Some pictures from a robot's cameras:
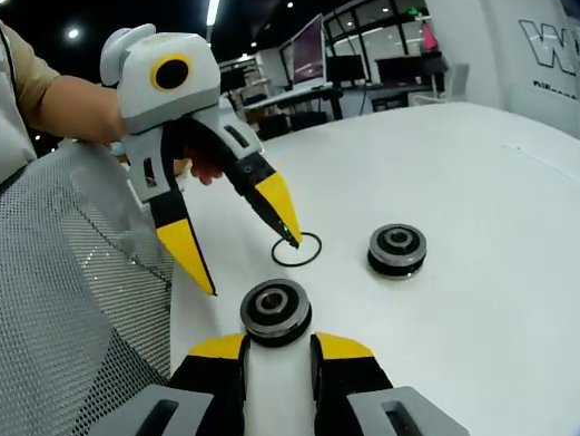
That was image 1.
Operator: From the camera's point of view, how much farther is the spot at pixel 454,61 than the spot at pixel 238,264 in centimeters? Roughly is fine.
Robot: approx. 120cm
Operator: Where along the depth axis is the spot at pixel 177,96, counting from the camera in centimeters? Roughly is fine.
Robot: approx. 13cm
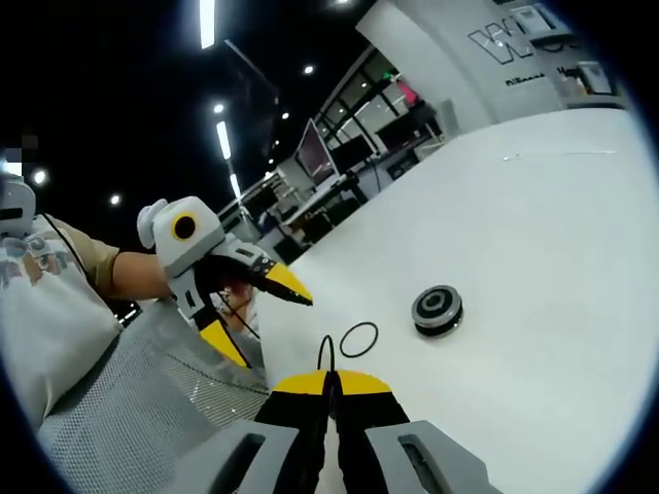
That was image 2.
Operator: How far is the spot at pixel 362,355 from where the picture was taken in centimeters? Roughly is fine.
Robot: approx. 19cm
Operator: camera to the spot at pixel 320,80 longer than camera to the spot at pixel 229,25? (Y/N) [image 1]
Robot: N
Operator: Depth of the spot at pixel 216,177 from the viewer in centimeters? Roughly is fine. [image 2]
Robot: approx. 360cm
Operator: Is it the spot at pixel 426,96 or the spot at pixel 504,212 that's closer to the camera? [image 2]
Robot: the spot at pixel 504,212
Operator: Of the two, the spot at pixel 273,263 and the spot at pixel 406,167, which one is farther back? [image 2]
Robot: the spot at pixel 406,167
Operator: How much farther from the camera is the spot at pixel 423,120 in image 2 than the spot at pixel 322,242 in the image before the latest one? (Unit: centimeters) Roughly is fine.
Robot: 165cm
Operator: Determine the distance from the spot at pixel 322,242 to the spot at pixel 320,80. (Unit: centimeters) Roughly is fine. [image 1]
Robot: approx. 62cm
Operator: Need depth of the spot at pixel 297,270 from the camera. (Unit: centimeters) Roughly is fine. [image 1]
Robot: approx. 18cm
